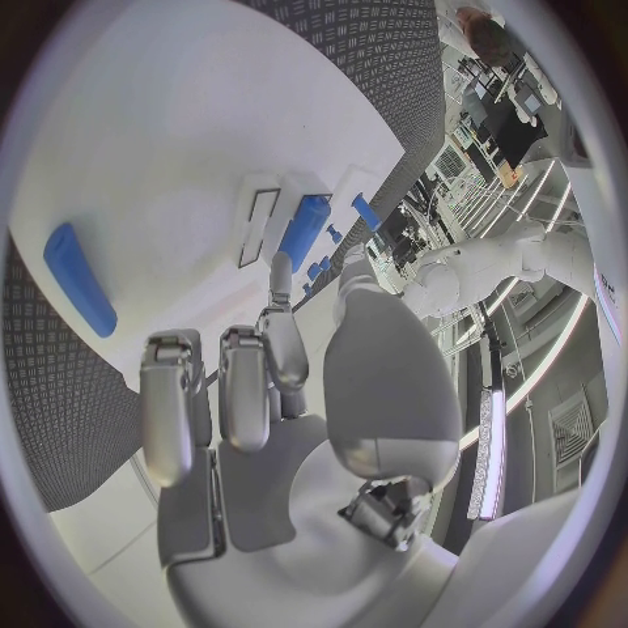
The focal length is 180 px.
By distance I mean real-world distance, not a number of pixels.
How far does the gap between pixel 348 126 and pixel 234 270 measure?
0.440ft

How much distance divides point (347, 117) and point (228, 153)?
3.62 inches

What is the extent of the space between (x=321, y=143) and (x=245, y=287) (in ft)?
0.427

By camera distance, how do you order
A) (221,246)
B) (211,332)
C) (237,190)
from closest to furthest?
(237,190) → (221,246) → (211,332)

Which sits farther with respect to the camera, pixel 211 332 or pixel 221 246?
pixel 211 332

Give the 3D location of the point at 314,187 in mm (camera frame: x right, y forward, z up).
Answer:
(5, 118, 74)

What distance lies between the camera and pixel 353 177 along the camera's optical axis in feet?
0.564

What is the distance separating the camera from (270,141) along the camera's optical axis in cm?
7.8

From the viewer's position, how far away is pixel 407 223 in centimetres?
152.7

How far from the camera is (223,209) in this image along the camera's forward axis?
3.56 inches

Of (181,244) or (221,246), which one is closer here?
(181,244)

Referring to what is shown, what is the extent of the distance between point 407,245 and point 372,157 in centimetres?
170.3

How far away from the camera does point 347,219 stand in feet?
0.850

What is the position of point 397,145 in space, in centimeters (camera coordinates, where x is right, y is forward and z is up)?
(12.5, 18.6, 18.8)

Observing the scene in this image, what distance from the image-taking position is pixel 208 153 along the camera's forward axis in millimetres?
60

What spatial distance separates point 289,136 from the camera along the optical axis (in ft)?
0.274

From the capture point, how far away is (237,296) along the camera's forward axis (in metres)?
0.178
